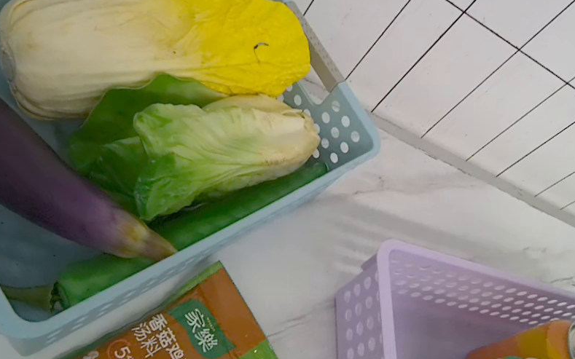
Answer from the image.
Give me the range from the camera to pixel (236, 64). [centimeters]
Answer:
36.9 centimeters
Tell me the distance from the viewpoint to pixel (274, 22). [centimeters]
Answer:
37.9 centimeters
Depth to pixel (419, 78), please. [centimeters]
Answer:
53.1 centimeters
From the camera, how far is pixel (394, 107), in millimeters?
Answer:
567 millimeters
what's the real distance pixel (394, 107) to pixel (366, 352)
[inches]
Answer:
12.1 inches
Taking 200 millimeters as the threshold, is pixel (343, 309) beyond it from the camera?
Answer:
Yes
